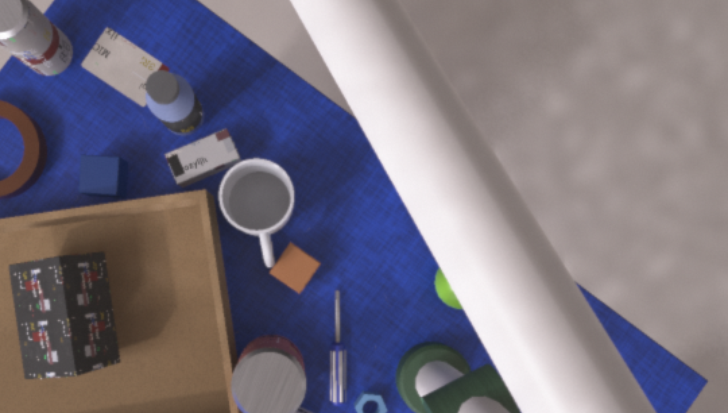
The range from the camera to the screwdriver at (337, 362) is 72.4 centimetres.
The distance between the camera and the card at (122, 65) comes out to 73.5 centimetres.
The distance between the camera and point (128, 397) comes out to 70.7 centimetres.
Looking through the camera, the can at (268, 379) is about 62.3 centimetres away.
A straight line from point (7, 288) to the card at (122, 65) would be 28.4 centimetres long.
